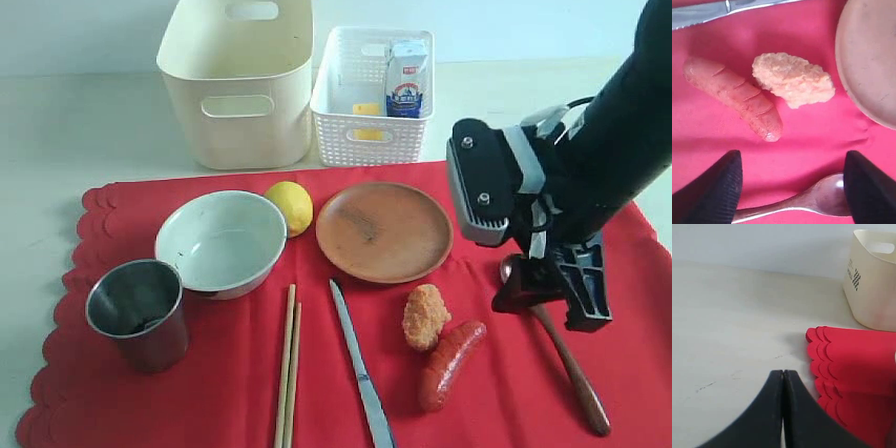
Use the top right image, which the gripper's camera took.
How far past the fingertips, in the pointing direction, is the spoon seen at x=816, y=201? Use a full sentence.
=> For the fingertips to be even with the spoon seen at x=816, y=201, the arm must advance 6.5 cm.
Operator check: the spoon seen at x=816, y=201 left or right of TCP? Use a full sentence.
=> Relative to my fingers, the spoon seen at x=816, y=201 is on my right.
